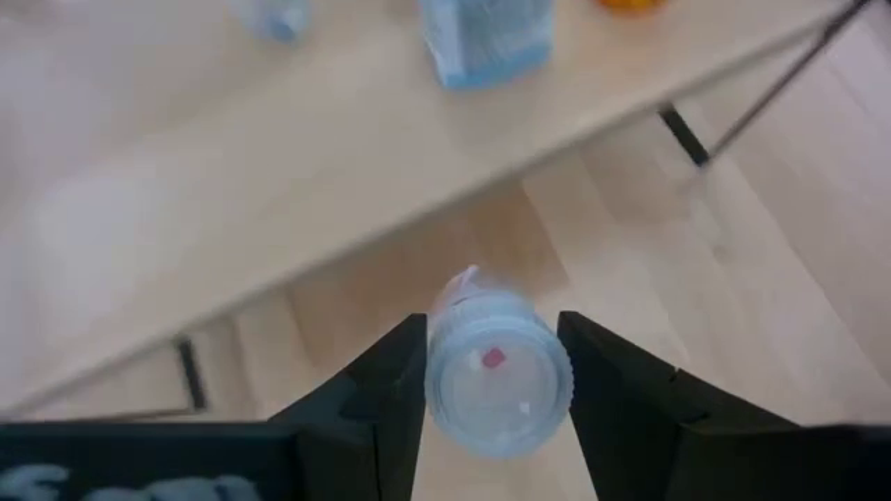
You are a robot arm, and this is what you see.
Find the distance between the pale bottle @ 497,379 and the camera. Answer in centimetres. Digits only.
9.4
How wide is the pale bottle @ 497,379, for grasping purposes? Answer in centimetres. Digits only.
3.5
